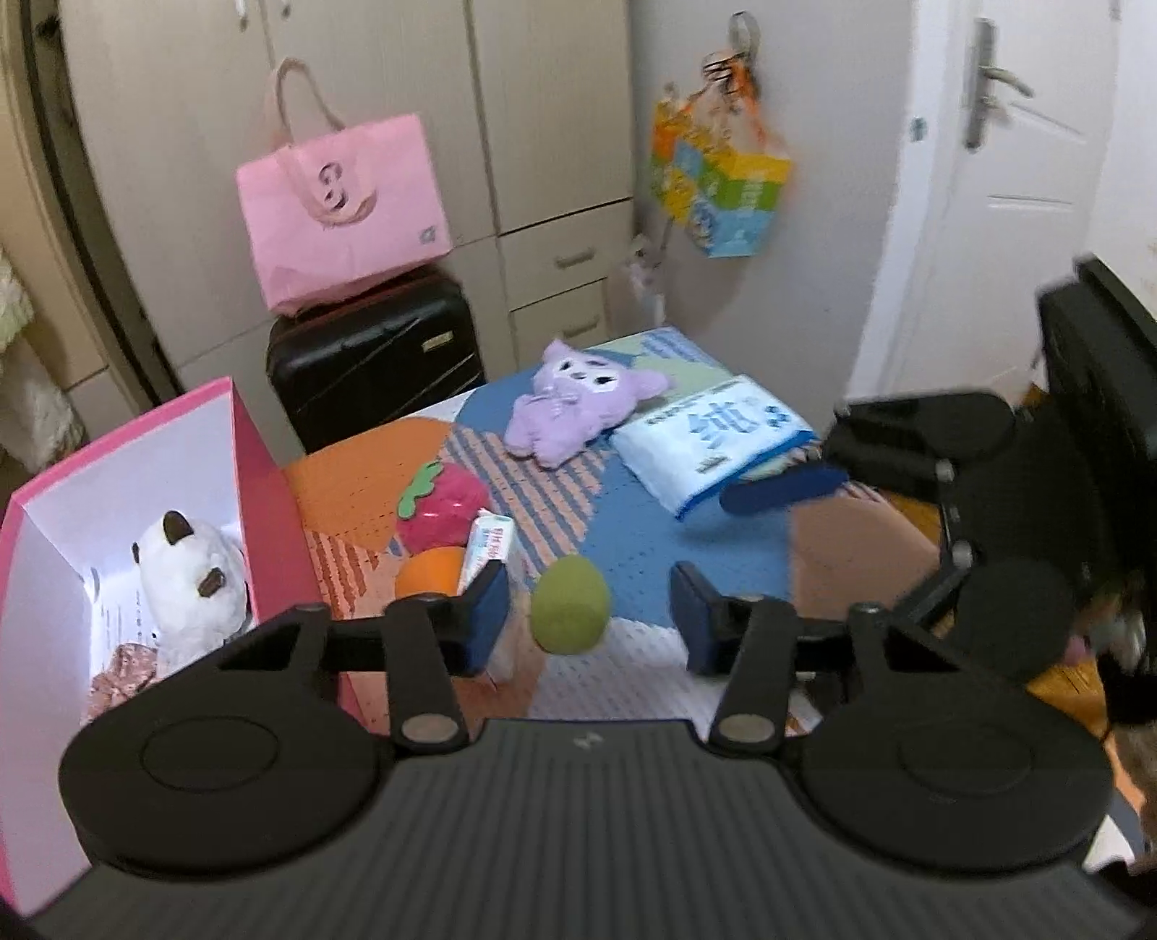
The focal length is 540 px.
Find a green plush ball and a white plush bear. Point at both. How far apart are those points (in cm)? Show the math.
Green plush ball: at (572, 604), depth ~ 24.8 cm
White plush bear: at (192, 579), depth ~ 22.7 cm
Gap in the image plane ~ 20.5 cm
Depth gap = 24.8 - 22.7 = 2.1 cm
Total distance = sqrt(gap in the image plane**2 + depth gap**2) = sqrt(20.5**2 + 2.1**2) = 20.6 cm
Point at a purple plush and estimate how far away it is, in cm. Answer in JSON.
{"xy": [572, 406], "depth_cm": 35.8}
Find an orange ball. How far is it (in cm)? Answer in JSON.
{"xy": [431, 572], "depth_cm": 26.0}
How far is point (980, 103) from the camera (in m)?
0.505
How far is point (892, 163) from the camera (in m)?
0.559
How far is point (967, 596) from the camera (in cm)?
12.7
